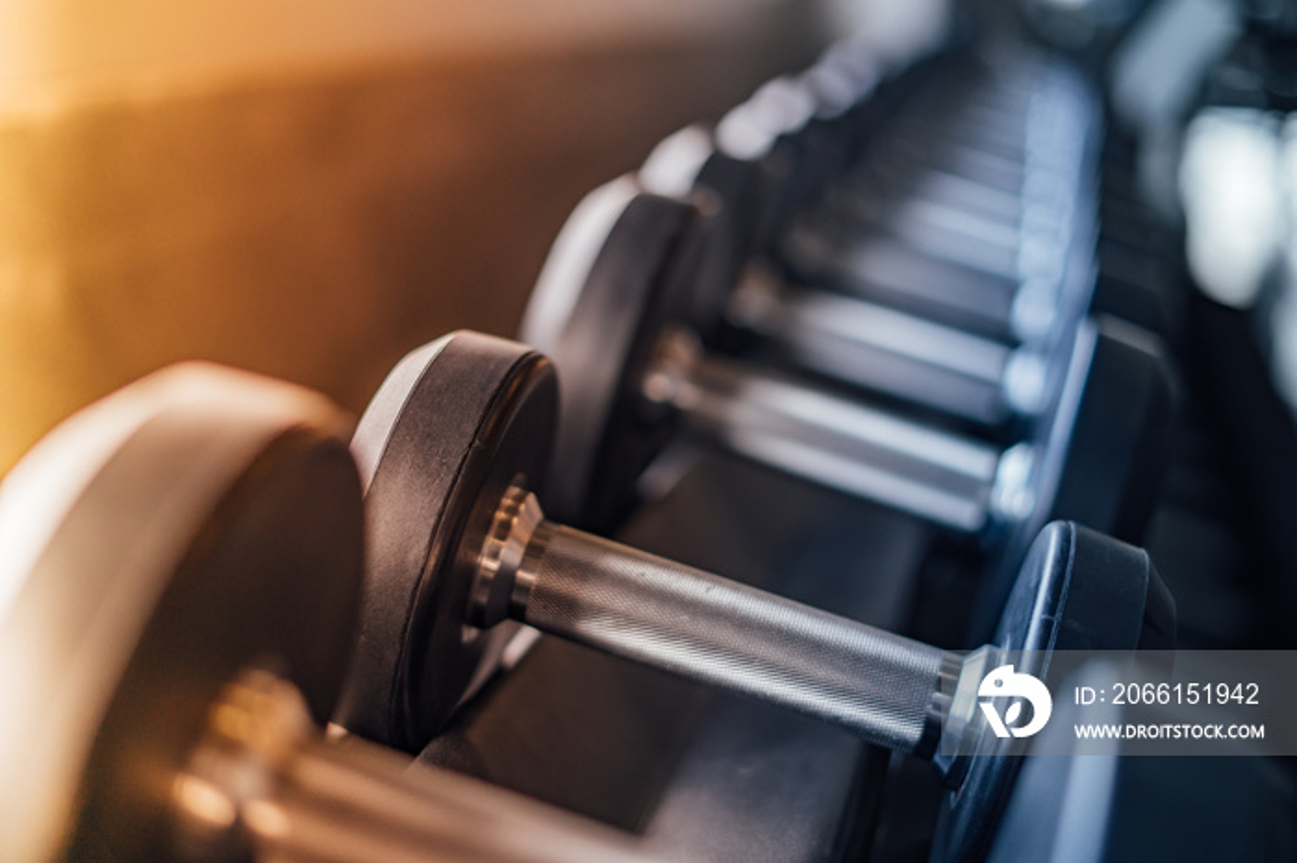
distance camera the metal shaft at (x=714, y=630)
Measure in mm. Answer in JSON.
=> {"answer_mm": 434}
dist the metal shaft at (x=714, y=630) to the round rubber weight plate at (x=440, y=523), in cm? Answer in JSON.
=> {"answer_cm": 9.6}
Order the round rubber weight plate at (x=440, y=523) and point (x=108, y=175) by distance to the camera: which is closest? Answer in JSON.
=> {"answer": "round rubber weight plate at (x=440, y=523)"}
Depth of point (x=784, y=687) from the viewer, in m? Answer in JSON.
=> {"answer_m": 0.428}
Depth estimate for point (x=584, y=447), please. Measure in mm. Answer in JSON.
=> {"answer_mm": 544}
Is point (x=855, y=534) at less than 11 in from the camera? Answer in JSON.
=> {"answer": false}
